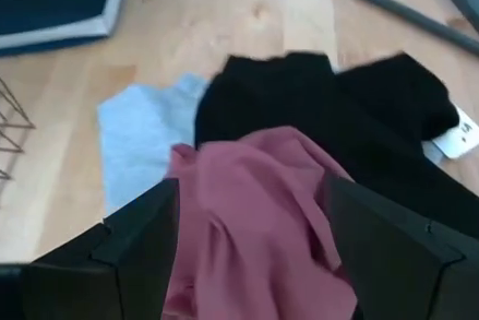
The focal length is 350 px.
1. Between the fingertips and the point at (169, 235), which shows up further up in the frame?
the fingertips
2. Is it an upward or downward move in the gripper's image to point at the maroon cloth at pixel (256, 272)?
down
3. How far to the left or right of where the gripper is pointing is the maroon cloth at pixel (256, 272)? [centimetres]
right: 0.9
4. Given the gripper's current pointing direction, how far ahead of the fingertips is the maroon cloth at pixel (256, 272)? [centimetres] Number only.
4.3
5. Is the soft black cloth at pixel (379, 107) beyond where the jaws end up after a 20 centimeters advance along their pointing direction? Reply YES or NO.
NO
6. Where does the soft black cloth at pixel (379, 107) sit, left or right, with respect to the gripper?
right
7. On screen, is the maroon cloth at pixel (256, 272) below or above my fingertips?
below
